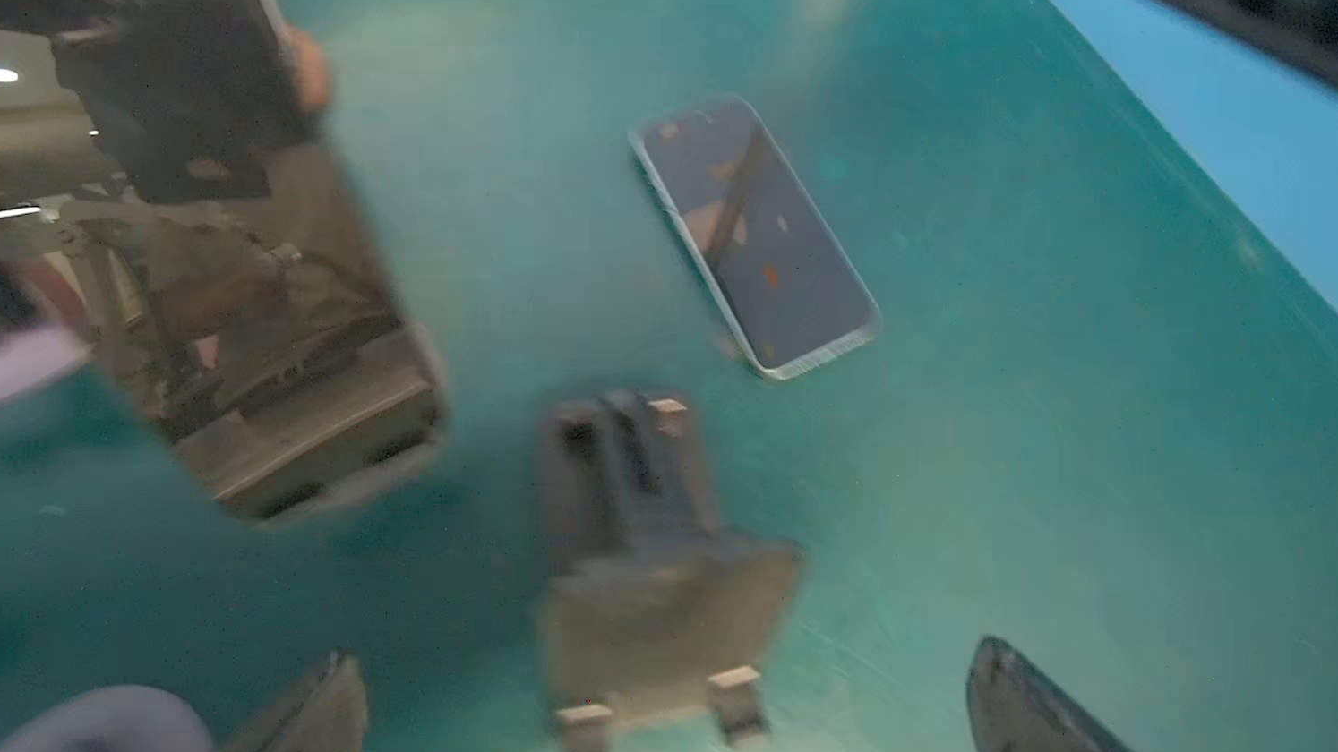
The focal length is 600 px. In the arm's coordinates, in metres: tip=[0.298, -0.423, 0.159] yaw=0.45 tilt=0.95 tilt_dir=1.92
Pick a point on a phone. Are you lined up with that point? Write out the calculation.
Phone: pixel (787, 287)
Going straight down, the gripper lands at: (605, 668)
Offset right in the image ~ 0.083 m
Offset up in the image ~ 0.151 m
Image right, in the arm's axes = (cos(yaw), sin(yaw)) = (cos(0.45), sin(0.45)) = (0.900, 0.435)
Image up, in the arm's axes = (-sin(yaw), cos(yaw)) = (-0.435, 0.900)
Move = offset right * image right + offset up * image up = 0.083 * (0.900, 0.435) + 0.151 * (-0.435, 0.900) = (0.009, 0.172) m
New position = tip + move = (0.298, -0.423) + (0.009, 0.172) = (0.307, -0.251) m
Length of the move = sqrt(0.009**2 + 0.172**2) = 0.172 m
Lined up (within 0.02 m)? 0.172 >= 0.02, so no
